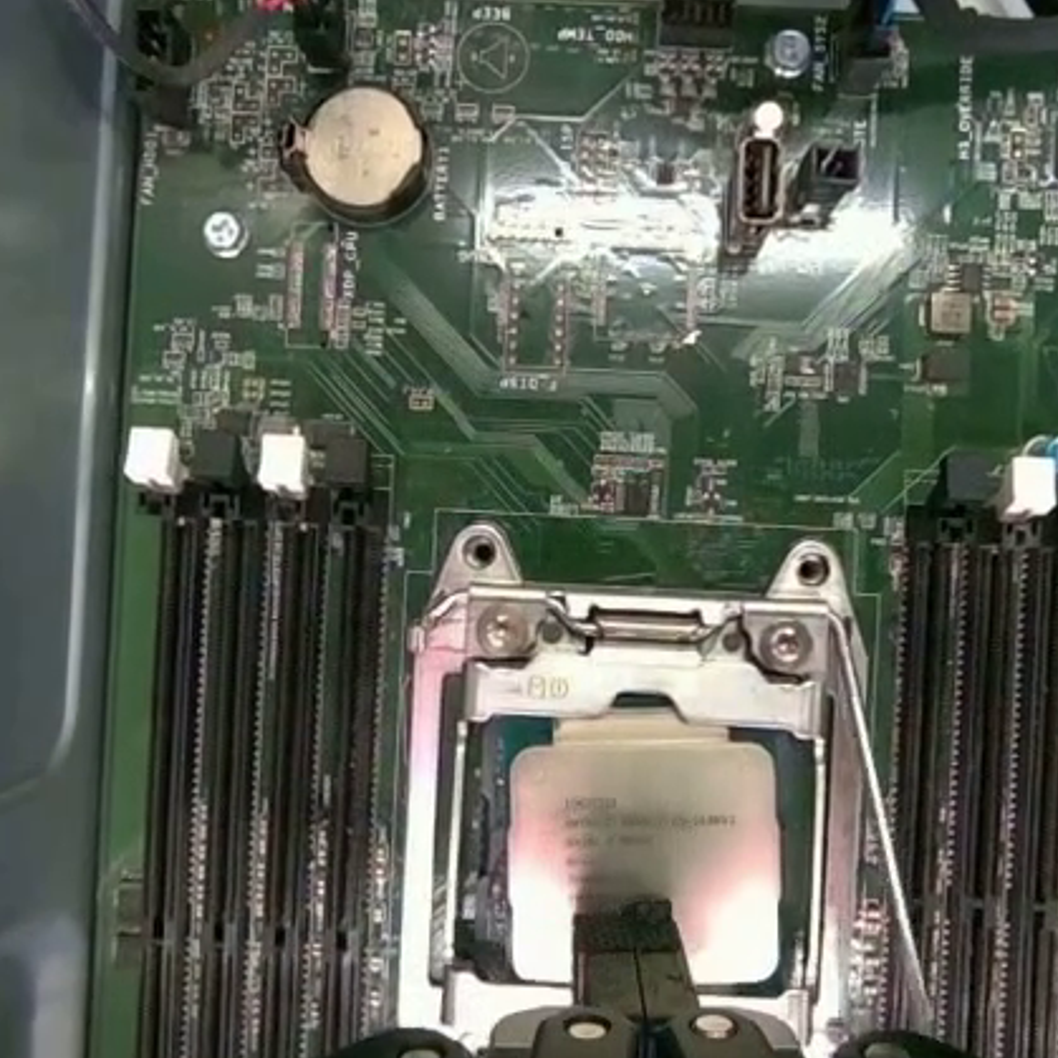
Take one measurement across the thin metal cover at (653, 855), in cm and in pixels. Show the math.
Real span ≈ 4.3 cm
Opposite edges: (508, 855), (778, 855)
Span in the image = 778 − 508 = 270 px
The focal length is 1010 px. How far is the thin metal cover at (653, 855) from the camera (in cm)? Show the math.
Distance from the camera = focal length × real span / span in the image = 1010 × 4.3 / 270 = 16.1 cm
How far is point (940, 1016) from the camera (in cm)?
16.6
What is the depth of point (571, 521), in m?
0.17
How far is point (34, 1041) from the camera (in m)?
0.16
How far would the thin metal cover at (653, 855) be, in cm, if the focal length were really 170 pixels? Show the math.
Distance from the camera = focal length × real span / span in the image = 170 × 4.3 / 270 = 2.7 cm
